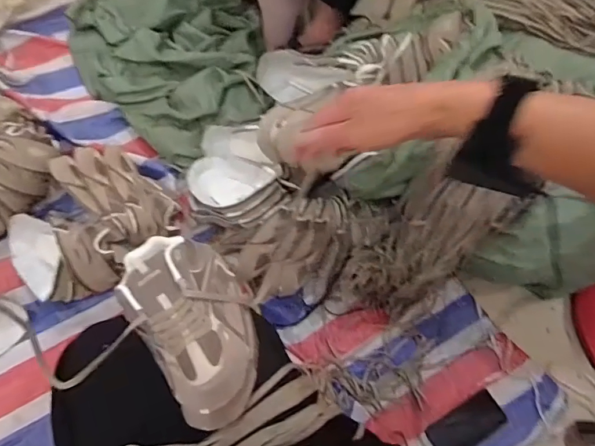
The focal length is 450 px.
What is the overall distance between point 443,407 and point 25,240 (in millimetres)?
934

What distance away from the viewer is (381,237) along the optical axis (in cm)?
94.1

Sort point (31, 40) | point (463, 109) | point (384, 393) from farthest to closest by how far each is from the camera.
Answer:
point (31, 40) → point (384, 393) → point (463, 109)

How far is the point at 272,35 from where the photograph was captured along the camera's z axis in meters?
1.255

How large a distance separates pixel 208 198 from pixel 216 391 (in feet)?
1.929

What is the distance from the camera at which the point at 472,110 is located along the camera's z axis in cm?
32.6

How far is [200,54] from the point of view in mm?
1182

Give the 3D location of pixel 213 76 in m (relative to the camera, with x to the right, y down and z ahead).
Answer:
(-0.210, -0.363, 1.125)

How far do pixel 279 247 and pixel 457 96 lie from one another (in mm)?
614

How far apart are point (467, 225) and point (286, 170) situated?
38.7 centimetres

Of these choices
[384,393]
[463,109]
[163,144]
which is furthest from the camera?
[163,144]

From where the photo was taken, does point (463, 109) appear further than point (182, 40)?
No

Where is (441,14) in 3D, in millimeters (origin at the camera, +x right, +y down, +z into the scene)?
(273, -398, 895)

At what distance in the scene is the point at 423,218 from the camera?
851mm

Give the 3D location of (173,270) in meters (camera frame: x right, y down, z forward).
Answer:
(-0.157, 0.060, 0.556)

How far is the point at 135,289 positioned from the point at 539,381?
2.668ft

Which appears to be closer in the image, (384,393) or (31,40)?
(384,393)

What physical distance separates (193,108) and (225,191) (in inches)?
8.44

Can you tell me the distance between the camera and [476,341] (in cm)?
95.2

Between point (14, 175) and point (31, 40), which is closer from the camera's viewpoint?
point (14, 175)

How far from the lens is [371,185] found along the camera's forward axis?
0.801 metres

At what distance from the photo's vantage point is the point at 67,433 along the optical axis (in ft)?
1.746

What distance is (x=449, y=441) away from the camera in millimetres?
881
